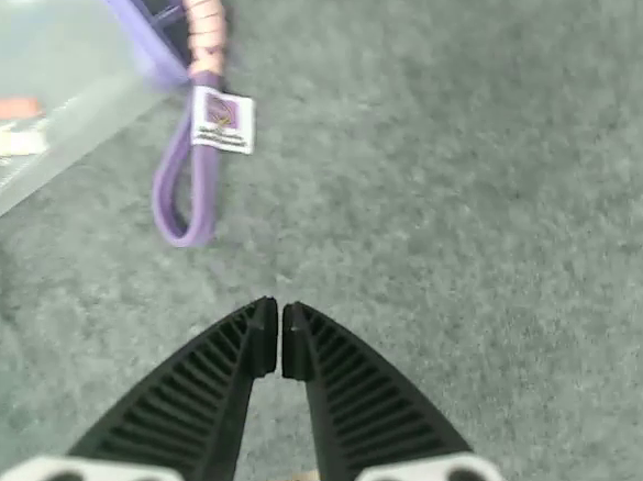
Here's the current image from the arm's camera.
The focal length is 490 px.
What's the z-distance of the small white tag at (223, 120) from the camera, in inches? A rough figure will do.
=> Roughly 10 inches.
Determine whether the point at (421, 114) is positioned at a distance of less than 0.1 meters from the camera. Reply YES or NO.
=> NO
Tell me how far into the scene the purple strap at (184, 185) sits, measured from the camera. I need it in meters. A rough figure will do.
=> Somewhere near 0.25 meters.
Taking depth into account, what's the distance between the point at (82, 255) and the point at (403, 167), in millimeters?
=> About 171 millimeters apart.
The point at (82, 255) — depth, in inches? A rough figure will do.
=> The depth is 10 inches.
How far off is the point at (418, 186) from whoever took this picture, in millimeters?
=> Around 246 millimeters.
